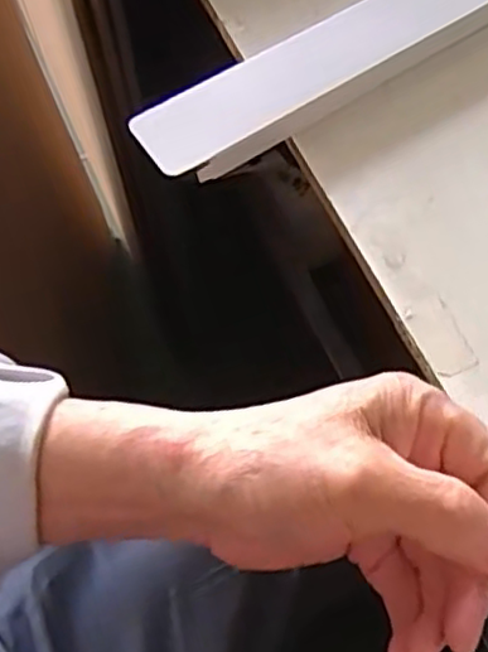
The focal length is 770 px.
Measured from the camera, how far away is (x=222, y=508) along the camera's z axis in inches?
10.52

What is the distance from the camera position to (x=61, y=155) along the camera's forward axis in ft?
4.050

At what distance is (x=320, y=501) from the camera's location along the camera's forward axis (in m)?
0.248

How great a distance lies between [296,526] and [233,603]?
0.847 feet

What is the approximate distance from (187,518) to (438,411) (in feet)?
0.324

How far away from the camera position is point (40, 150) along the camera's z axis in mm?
1229

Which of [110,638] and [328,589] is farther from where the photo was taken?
[328,589]

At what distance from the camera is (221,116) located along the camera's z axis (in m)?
0.473

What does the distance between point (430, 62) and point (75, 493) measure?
34.5 cm

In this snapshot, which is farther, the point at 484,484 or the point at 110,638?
the point at 110,638

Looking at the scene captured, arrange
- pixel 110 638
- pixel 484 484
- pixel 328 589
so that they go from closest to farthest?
pixel 484 484 → pixel 110 638 → pixel 328 589

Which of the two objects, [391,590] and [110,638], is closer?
[391,590]

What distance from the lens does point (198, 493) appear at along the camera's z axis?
27.1 cm

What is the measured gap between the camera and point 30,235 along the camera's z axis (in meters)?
1.317

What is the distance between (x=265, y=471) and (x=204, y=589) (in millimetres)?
259

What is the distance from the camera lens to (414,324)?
406mm

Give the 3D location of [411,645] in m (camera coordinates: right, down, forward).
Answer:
(0.060, 0.114, 0.270)

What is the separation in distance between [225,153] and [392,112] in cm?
10.8

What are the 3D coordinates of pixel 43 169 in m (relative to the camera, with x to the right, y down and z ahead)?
(-0.299, -0.239, 1.249)

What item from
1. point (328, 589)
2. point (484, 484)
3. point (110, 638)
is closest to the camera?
point (484, 484)

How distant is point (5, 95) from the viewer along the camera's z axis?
3.831ft

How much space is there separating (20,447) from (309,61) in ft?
0.961

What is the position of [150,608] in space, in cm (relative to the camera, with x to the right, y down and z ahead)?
(-5.3, 17.0, 47.7)
